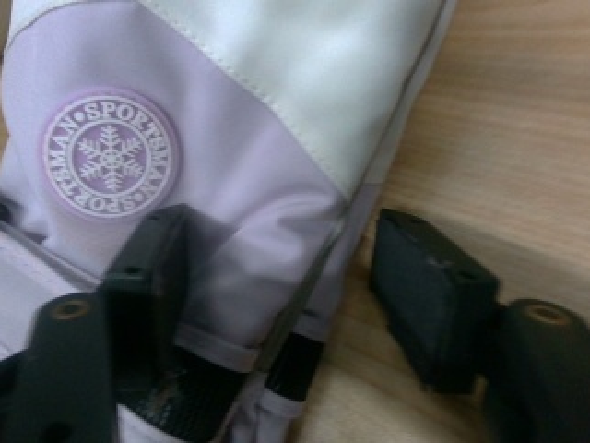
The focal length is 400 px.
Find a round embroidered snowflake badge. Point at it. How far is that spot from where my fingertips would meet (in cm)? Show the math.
Where the fingertips would meet: pixel (272, 252), depth ≈ 11.2 cm
Round embroidered snowflake badge: pixel (109, 152), depth ≈ 9.1 cm
Ahead = object depth - fingertip depth = 9.1 - 11.2 = -2.1 cm
Right of the fingertips ≈ -3.9 cm
Down from the fingertips ≈ -2.4 cm
Straight-line distance = √(ahead² + right² + down²) = √((-2.1)² + (-3.9)² + (-2.4)²) = 5.0 cm
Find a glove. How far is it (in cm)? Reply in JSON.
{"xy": [224, 106], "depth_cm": 8.7}
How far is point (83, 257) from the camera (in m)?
0.10
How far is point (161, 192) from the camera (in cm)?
9.4
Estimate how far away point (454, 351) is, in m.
0.07
